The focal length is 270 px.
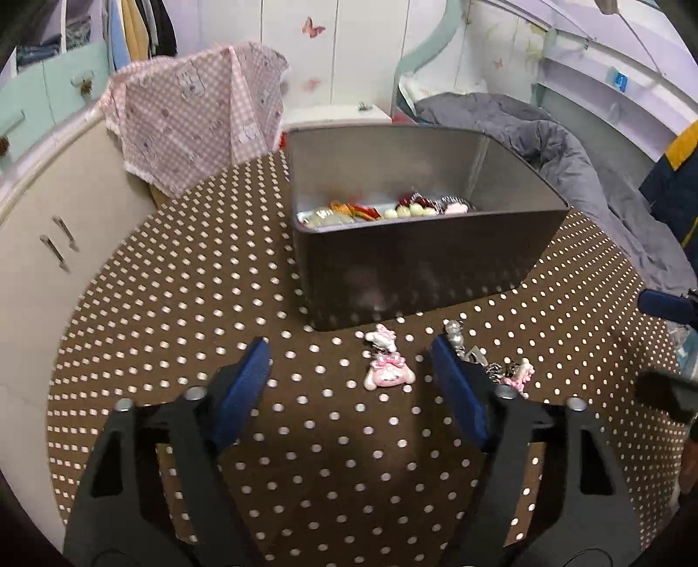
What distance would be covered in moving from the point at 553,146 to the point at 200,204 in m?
1.105

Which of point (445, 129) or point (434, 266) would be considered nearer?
point (434, 266)

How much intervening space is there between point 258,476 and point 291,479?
0.014m

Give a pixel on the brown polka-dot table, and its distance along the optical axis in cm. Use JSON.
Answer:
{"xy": [174, 314], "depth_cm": 13.2}

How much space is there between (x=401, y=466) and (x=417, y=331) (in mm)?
70

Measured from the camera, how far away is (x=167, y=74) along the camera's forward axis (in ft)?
1.669

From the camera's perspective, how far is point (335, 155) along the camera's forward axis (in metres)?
0.157

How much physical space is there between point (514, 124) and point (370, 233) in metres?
1.248

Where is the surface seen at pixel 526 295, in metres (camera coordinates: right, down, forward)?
(0.117, 0.018, 0.152)

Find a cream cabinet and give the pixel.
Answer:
[52, 244]

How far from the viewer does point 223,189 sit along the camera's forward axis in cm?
21.6

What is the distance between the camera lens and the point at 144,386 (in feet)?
0.334

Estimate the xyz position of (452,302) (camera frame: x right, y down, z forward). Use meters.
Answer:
(0.057, 0.018, 0.143)

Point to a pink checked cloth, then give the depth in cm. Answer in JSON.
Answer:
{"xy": [196, 114], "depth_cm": 63.6}

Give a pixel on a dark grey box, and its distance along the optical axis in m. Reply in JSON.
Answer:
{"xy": [418, 271], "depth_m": 0.112}

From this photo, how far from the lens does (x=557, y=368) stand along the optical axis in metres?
0.118

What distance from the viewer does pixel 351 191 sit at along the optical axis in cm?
18.3

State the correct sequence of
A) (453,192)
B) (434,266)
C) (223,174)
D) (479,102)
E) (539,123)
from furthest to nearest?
1. (479,102)
2. (539,123)
3. (223,174)
4. (453,192)
5. (434,266)

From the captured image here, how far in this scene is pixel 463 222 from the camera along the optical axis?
9.4cm

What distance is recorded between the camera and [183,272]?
0.499 feet

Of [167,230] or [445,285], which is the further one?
[167,230]
